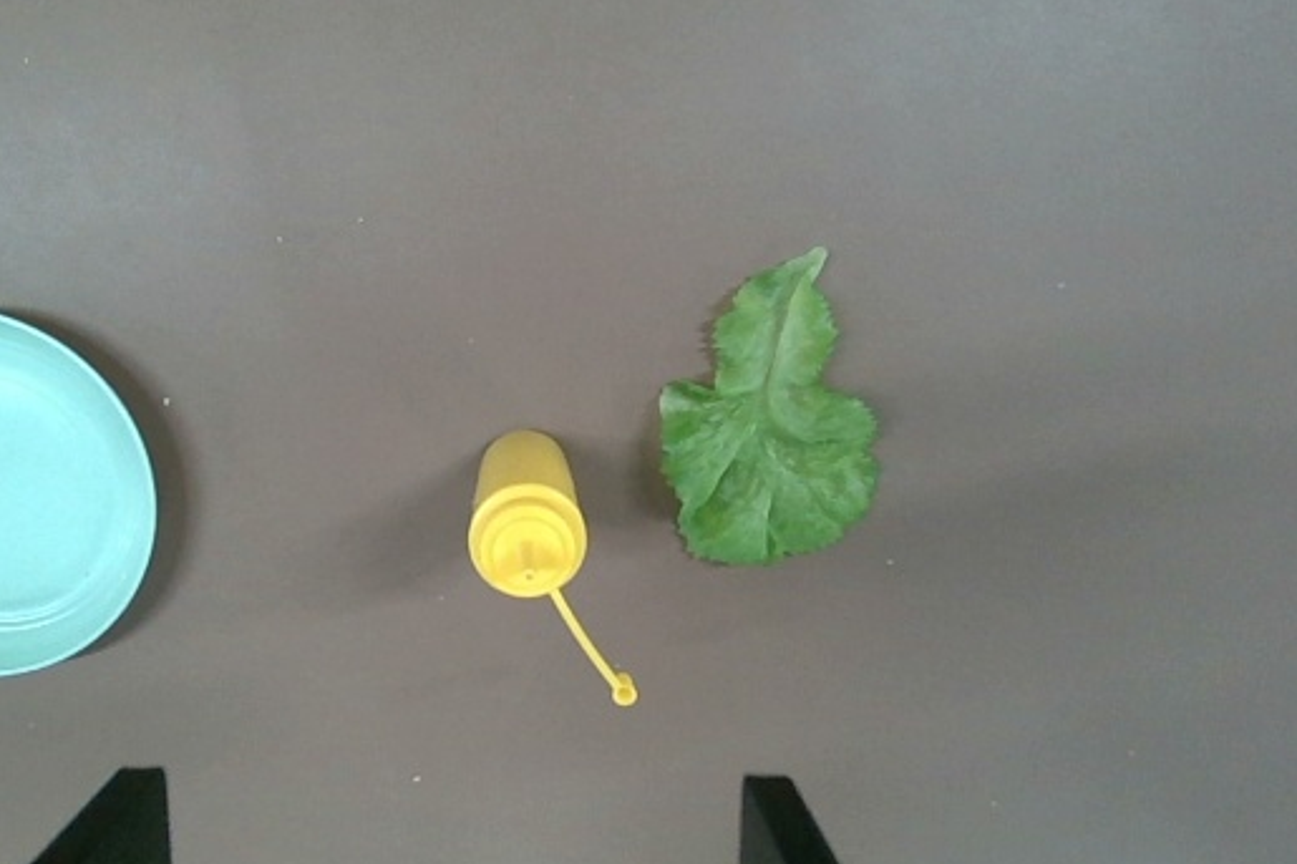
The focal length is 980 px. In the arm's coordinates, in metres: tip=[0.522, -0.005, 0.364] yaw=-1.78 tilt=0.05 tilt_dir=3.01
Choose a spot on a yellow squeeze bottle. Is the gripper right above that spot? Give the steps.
Yellow squeeze bottle: pixel (530, 532)
Where the gripper would land: (493, 485)
Offset right in the picture ≈ 0.015 m
Offset up in the picture ≈ -0.012 m
Picture right, in the arm's axes = (cos(yaw), sin(yaw)) = (cos(-1.78), sin(-1.78)) = (-0.208, -0.978)
Picture up, in the arm's axes = (-sin(yaw), cos(yaw)) = (0.978, -0.208)
Move = offset right * picture right + offset up * picture up = 0.015 * (-0.208, -0.978) + (-0.012) * (0.978, -0.208) = (-0.015, -0.012) m
Goal = tip + move = (0.522, -0.005) + (-0.015, -0.012) = (0.507, -0.017) m
Distance to move = sqrt((-0.015)^2 + (-0.012)^2) = 0.019 m
Lined up (within 0.02 m)? 0.019 < 0.02, so yes
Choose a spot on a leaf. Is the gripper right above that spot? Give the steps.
Leaf: pixel (769, 469)
Where the gripper would land: (493, 485)
Offset right in the picture ≈ 0.145 m
Offset up in the picture ≈ -0.017 m
Picture right, in the arm's axes = (cos(yaw), sin(yaw)) = (cos(-1.78), sin(-1.78)) = (-0.208, -0.978)
Picture up, in the arm's axes = (-sin(yaw), cos(yaw)) = (0.978, -0.208)
Move = offset right * picture right + offset up * picture up = 0.145 * (-0.208, -0.978) + (-0.017) * (0.978, -0.208) = (-0.047, -0.138) m
Goal = tip + move = (0.522, -0.005) + (-0.047, -0.138) = (0.475, -0.143) m
Distance to move = sqrt((-0.047)^2 + (-0.138)^2) = 0.146 m
Lined up (within 0.02 m)? 0.146 >= 0.02, so no
